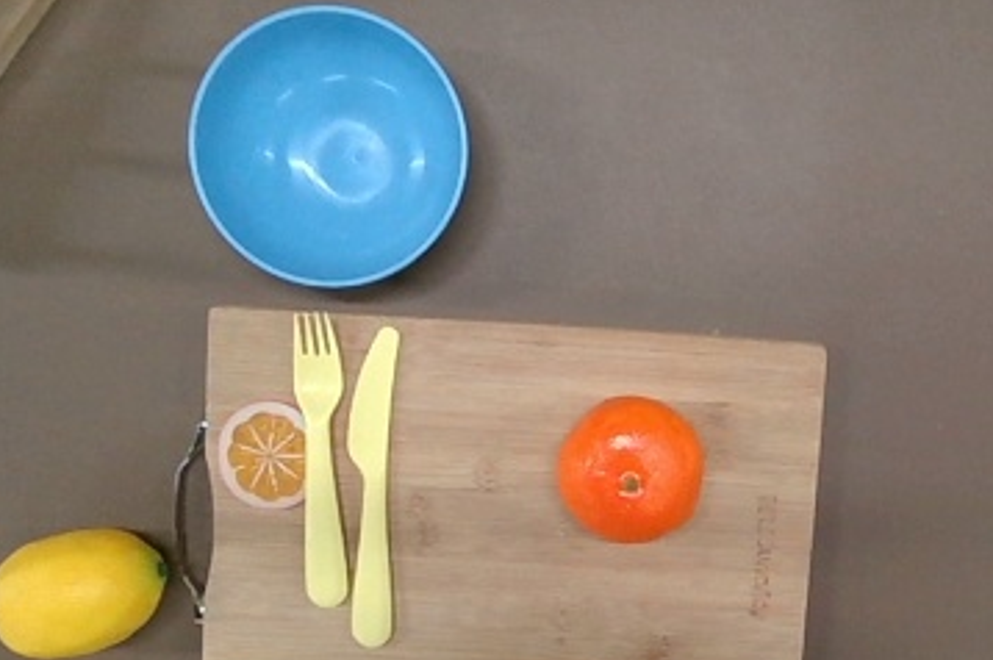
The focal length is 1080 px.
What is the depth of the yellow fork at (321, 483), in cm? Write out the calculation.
Physical span ≈ 15.7 cm
Edges: (317, 314), (325, 605)
Apparent span = √((325 − 317)² + (605 − 314)²) = 291 px
Depth = focal length × physical span ÷ apparent span = 1080 × 15.7 ÷ 291 = 58.3 cm
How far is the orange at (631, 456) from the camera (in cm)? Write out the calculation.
Physical span ≈ 7.2 cm
Edges: (631, 397), (631, 542)
Apparent span = 542 − 397 = 145 px
Depth = focal length × physical span ÷ apparent span = 1080 × 7.2 ÷ 145 = 53.6 cm
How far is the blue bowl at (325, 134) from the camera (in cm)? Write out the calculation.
Physical span ≈ 13.7 cm
Edges: (328, 6), (328, 287)
Apparent span = 287 − 6 = 281 px
Depth = focal length × physical span ÷ apparent span = 1080 × 13.7 ÷ 281 = 52.7 cm
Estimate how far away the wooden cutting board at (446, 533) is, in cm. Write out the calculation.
Physical span ≈ 32.2 cm
Edges: (215, 520), (807, 555)
Apparent span = √((807 − 215)² + (555 − 520)²) = 593 px
Depth = focal length × physical span ÷ apparent span = 1080 × 32.2 ÷ 593 = 58.6 cm
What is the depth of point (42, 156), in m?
0.57
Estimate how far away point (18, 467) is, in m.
0.58
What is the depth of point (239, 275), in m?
0.58
